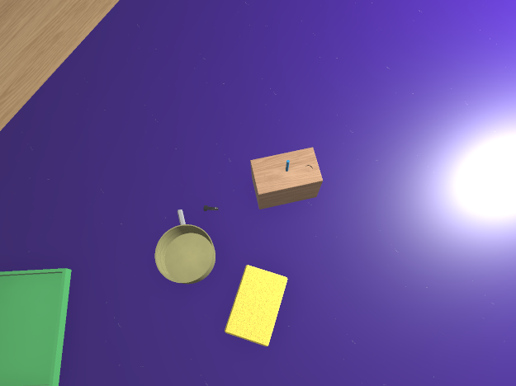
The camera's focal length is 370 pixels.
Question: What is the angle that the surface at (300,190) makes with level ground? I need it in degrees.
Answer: 90

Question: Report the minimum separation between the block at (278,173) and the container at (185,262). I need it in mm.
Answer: 97

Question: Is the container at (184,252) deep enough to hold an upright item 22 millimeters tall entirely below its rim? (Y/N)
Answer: Y

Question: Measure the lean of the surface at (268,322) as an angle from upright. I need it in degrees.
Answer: 89

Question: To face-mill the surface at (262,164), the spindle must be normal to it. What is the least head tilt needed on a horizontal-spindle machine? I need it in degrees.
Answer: 90

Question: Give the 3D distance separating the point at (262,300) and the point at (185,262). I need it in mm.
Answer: 146

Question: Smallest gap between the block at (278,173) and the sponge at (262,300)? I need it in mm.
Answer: 103

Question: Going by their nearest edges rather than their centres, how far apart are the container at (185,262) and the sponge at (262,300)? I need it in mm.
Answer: 51

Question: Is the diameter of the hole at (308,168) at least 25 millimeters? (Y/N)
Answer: N

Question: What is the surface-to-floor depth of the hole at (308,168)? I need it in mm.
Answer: 3

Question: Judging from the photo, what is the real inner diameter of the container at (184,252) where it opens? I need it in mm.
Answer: 89

